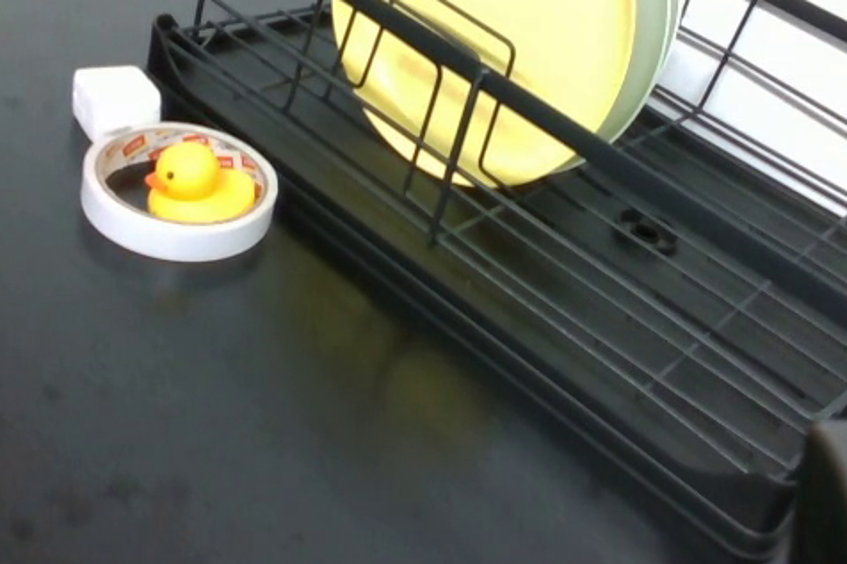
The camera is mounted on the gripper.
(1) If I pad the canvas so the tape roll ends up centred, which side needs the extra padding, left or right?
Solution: Left
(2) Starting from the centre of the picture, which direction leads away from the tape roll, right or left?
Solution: Right
